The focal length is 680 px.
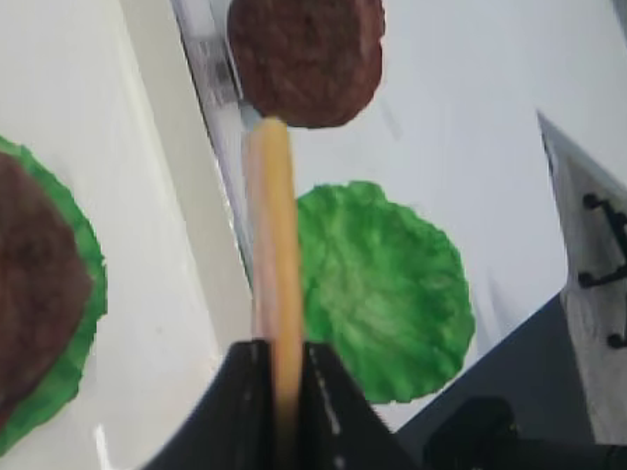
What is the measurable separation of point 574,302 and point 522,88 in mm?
2360

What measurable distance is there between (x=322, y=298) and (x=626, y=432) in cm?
313.6

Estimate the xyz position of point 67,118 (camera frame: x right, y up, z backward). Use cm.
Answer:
(-10.4, 4.9, -28.5)

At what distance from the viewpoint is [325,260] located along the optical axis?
0.356 meters

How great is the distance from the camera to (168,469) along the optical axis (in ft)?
0.255

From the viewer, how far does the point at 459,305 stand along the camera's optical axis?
32.3 centimetres

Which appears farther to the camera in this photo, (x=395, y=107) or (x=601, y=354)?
(x=601, y=354)

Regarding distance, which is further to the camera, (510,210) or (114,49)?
(510,210)

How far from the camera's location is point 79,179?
0.287 meters

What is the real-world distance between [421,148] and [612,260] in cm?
294.1

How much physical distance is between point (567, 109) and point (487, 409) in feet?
1.556

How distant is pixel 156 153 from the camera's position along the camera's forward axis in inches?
12.49

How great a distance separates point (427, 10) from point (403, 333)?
294 mm

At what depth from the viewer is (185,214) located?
326mm

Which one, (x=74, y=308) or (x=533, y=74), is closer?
(x=74, y=308)

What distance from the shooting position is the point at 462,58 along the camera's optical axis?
56.7 cm

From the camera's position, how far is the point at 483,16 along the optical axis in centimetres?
60.1

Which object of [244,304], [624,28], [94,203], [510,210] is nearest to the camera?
[94,203]

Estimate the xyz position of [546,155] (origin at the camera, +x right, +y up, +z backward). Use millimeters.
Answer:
(222, 76, -670)

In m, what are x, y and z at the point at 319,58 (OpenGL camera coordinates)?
(0.003, 0.083, -0.319)

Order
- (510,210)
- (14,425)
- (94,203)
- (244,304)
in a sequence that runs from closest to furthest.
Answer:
(14,425), (94,203), (244,304), (510,210)

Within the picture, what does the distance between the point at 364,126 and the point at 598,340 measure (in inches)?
109.95

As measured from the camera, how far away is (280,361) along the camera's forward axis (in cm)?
10.1
